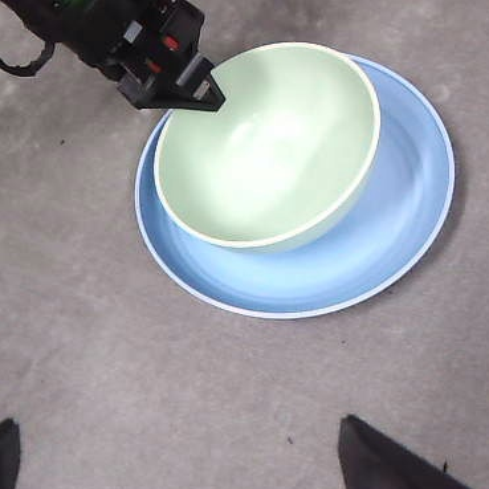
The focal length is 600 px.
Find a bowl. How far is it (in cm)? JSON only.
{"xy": [267, 145], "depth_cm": 41.1}
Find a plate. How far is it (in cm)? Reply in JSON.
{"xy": [407, 231], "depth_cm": 36.8}
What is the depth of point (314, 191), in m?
0.389
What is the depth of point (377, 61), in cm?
43.4
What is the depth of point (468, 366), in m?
0.337
